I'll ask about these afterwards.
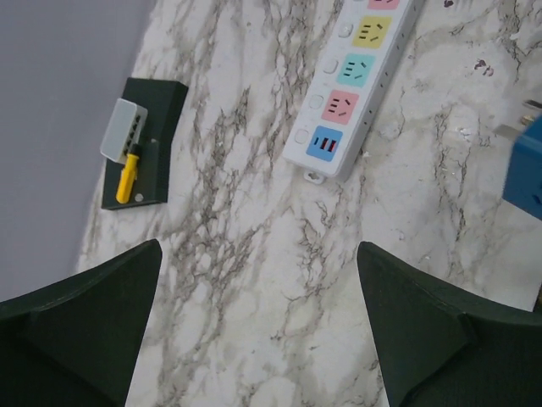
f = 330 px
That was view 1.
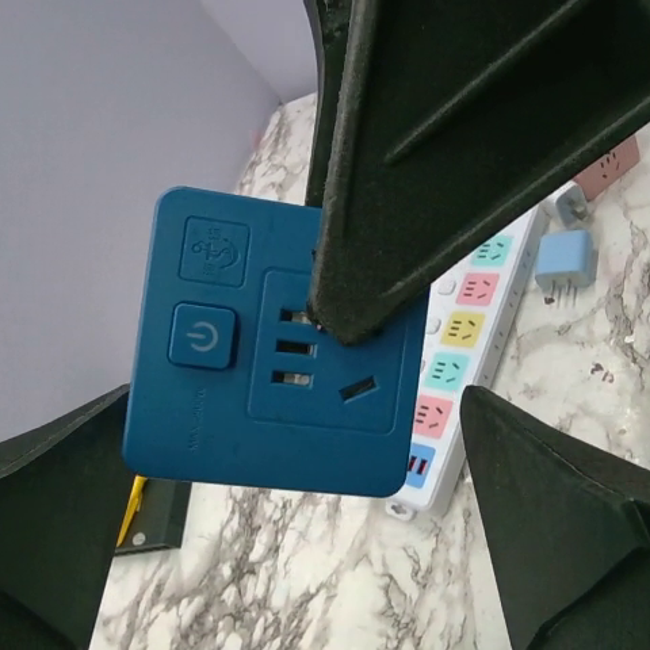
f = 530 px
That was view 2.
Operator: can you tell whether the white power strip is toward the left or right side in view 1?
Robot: right
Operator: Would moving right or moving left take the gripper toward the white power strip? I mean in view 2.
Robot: right
